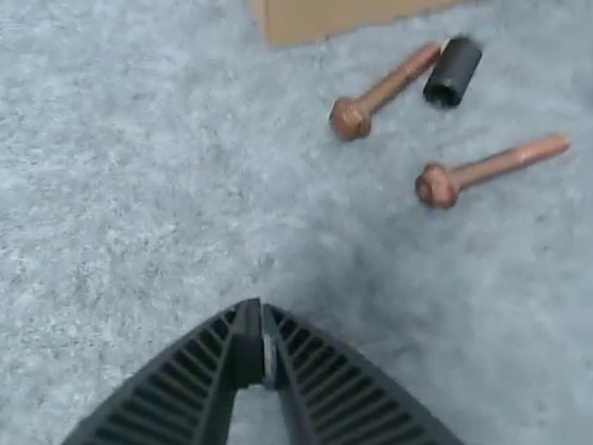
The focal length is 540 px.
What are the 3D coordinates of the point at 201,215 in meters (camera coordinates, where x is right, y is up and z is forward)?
(-0.039, 0.003, 0.225)

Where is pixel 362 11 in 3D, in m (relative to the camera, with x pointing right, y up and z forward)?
(0.033, 0.105, 0.273)

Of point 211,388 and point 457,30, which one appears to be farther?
point 457,30

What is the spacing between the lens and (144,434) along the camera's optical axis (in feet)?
0.280

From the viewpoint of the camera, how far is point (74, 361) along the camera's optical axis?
196 millimetres

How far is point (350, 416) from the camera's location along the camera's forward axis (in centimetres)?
8.9

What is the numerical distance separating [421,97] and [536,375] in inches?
5.19

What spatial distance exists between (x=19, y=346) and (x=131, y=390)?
5.03 inches

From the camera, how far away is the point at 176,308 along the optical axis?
0.673 feet

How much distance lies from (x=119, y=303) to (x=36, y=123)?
101mm

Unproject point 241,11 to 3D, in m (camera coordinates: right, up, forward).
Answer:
(-0.029, 0.111, 0.286)

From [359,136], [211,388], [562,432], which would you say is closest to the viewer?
[211,388]

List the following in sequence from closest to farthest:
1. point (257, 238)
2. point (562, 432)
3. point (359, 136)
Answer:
point (562, 432) < point (257, 238) < point (359, 136)

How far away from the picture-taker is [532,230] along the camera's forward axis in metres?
0.222

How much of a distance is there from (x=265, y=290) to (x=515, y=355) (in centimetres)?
9.4

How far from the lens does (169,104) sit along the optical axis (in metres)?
0.255

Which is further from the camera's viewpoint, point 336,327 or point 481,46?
point 481,46

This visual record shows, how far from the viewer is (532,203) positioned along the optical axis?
0.228 meters

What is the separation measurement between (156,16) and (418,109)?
0.474 feet

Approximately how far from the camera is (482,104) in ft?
0.833

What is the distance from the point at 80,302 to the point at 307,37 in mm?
165

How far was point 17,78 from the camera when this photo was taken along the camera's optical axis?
0.263 metres

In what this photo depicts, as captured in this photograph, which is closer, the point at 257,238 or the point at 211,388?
the point at 211,388
